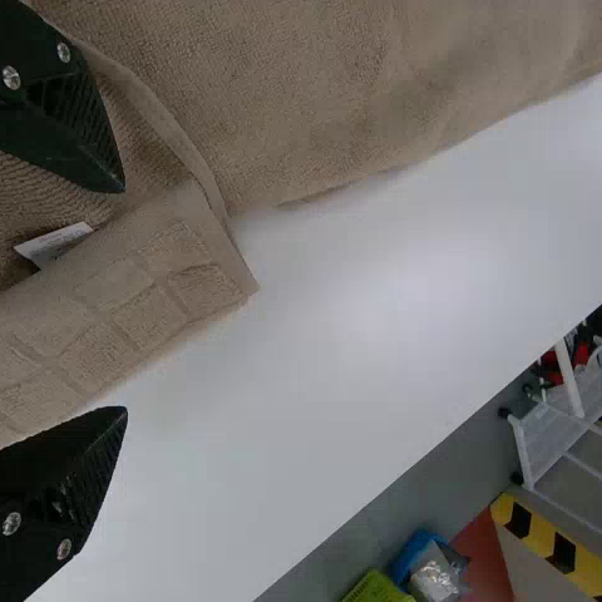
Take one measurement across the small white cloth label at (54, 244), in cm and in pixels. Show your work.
Real span ≈ 2.8 cm
Opposite edges: (26, 258), (89, 227)
Apparent span = √((89 - 26)² + (258 - 227)²) = 70 px
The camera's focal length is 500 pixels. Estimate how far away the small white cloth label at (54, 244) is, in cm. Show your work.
Depth = focal length · real span / apparent span = 500 · 2.8 / 70 = 20.0 cm
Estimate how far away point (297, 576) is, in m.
1.544
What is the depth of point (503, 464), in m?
1.983
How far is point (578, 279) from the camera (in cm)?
44.4
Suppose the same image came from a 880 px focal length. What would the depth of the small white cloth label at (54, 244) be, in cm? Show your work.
Depth = focal length · real span / apparent span = 880 · 2.8 / 70 = 35.2 cm
